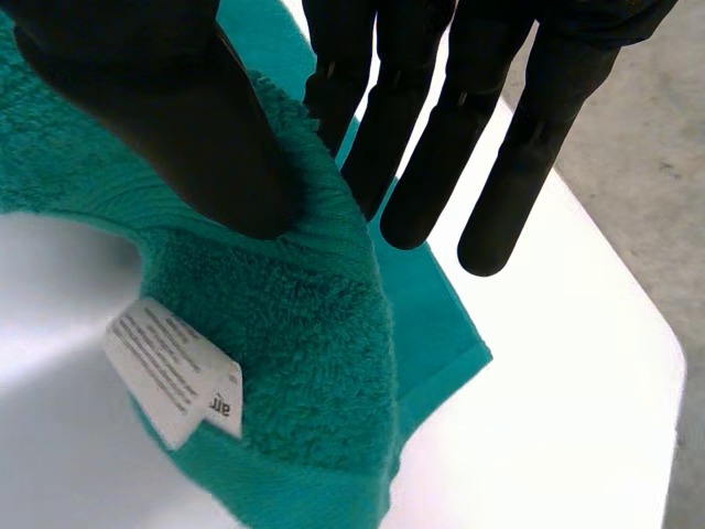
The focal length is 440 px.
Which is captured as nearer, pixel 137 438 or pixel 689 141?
pixel 137 438

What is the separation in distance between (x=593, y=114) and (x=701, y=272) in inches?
9.69

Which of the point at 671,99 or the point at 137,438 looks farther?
the point at 671,99

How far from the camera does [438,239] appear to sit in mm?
414

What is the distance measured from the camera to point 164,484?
0.682 feet

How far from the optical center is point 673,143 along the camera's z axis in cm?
51.9

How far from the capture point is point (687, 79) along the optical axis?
48.7cm

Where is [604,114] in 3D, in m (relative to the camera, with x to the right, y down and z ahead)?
(0.329, -0.189, 0.553)

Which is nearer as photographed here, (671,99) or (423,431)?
(423,431)

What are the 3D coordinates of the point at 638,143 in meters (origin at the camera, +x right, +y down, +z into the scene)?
(0.365, -0.147, 0.541)

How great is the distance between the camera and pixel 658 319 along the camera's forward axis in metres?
0.570

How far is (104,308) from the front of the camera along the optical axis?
21.8 centimetres

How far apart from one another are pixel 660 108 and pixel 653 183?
0.091 metres

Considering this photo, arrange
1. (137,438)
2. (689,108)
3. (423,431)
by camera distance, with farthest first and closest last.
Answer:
(689,108), (423,431), (137,438)

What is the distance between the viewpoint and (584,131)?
1.888ft

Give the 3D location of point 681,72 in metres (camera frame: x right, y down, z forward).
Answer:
(0.378, -0.214, 0.488)

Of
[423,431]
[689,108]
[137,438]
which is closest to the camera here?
[137,438]

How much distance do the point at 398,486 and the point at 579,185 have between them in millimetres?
505

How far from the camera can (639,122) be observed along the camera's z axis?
53.2cm

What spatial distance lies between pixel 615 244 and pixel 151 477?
623mm

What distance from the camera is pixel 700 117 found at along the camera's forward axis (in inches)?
19.44

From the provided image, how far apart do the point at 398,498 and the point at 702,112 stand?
53.6 cm

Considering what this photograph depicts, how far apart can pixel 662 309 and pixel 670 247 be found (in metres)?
0.091
